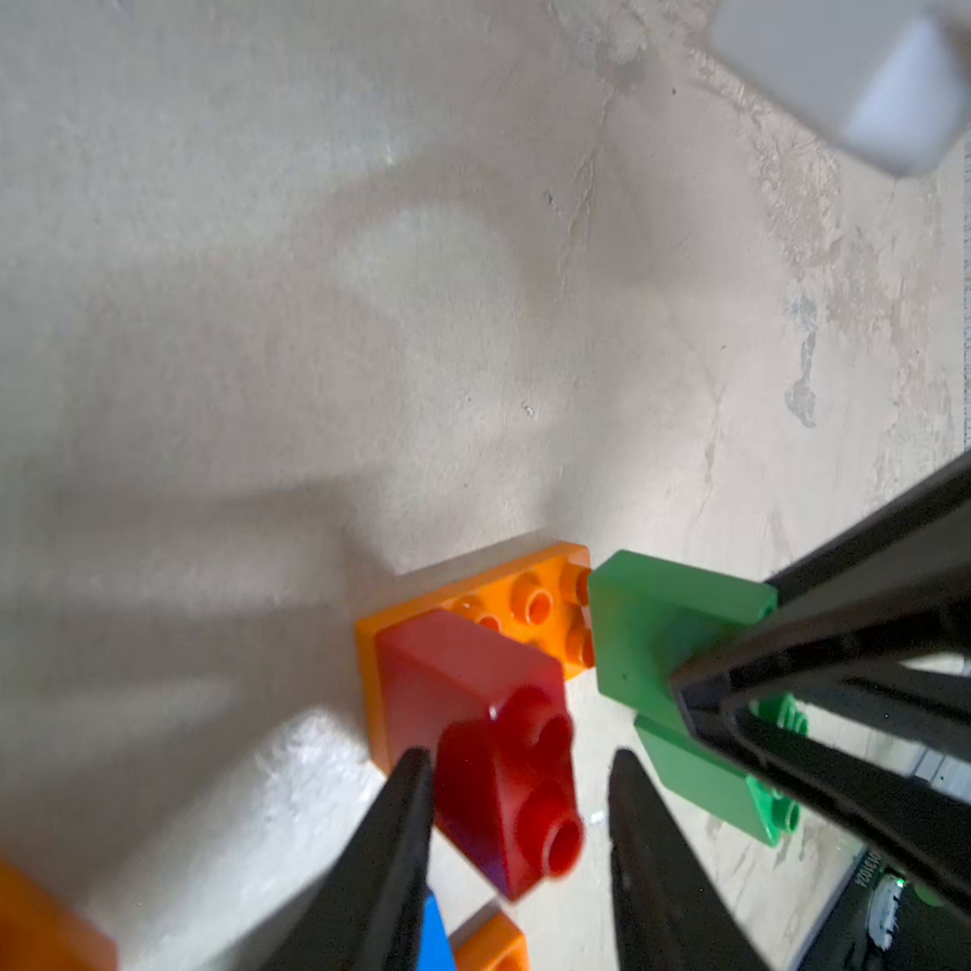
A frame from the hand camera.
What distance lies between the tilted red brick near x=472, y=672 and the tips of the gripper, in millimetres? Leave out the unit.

23

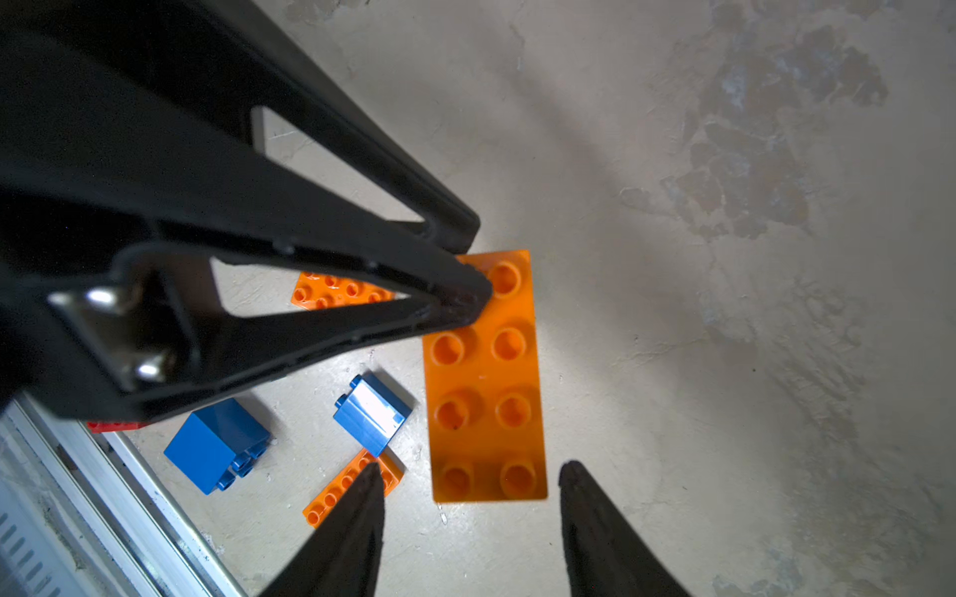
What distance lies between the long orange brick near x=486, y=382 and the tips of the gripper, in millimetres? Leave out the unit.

27

